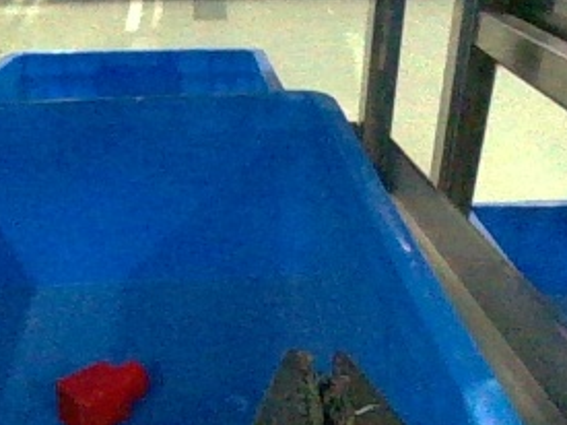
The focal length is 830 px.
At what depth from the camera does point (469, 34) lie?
1.018 meters

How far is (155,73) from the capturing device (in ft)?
3.501

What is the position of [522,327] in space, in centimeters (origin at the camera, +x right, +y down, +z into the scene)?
(19.0, 9.2, 67.5)

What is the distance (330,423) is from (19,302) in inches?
24.58

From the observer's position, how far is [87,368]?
0.543 metres

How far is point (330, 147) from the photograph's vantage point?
0.584 m

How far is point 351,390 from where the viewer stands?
9.1cm

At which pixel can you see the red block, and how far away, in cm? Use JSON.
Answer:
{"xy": [99, 397], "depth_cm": 51.9}

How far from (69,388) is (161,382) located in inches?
3.11

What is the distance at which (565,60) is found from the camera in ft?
2.603

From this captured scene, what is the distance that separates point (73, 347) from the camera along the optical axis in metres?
0.615

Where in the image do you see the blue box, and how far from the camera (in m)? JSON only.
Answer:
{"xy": [450, 395], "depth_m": 0.320}

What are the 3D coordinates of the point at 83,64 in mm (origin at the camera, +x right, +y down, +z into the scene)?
(-260, -190, 1058)

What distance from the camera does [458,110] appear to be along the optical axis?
1.061 meters
